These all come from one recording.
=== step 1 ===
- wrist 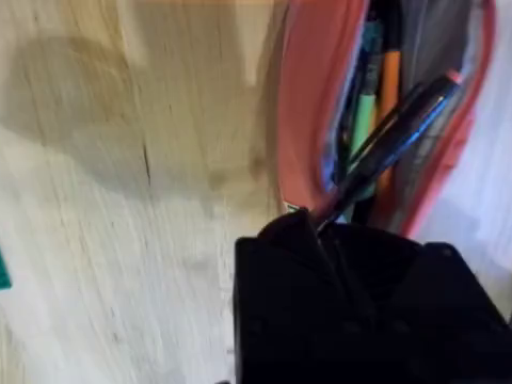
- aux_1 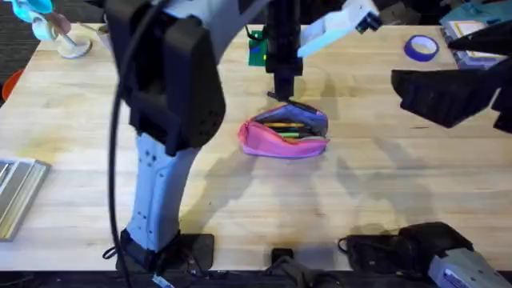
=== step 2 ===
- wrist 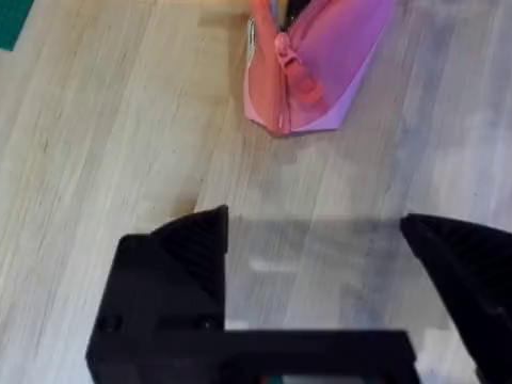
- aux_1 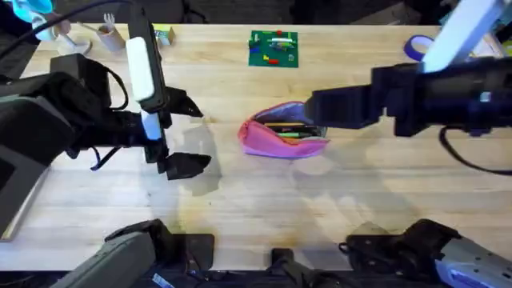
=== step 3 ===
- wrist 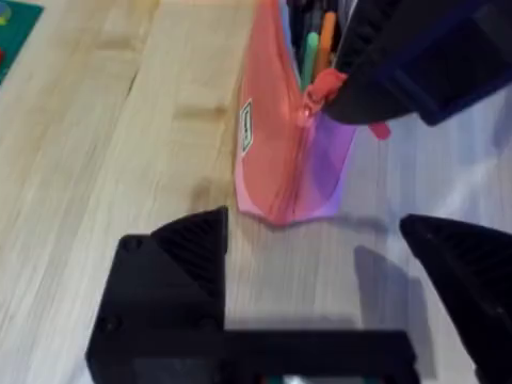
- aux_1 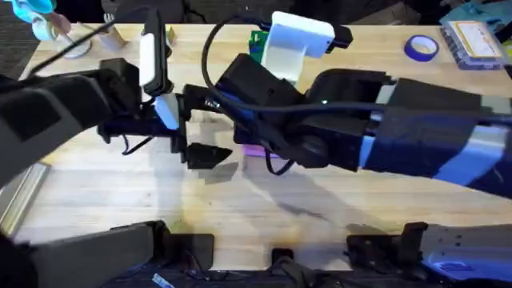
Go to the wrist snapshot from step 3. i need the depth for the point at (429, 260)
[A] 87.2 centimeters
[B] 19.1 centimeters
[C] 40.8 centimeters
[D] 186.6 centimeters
B
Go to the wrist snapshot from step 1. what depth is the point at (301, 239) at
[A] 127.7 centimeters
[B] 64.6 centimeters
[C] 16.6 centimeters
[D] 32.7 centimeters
C
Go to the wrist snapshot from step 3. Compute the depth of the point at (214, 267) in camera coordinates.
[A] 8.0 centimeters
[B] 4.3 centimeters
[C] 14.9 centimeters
C
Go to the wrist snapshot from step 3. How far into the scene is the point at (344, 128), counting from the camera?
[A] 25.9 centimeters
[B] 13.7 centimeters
A
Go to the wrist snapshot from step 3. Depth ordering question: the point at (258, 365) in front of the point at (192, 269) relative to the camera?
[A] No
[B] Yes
B
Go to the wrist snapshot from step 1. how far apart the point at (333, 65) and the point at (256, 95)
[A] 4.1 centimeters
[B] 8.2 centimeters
B
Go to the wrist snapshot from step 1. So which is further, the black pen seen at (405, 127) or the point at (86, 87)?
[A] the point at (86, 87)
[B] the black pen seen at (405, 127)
A
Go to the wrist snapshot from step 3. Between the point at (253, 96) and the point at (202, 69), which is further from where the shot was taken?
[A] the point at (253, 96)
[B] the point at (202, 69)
B
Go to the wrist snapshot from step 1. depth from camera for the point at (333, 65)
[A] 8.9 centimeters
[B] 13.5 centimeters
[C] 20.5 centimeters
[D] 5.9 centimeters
C
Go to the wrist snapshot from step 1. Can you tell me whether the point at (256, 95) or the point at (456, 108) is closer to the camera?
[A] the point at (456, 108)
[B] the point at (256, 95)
A
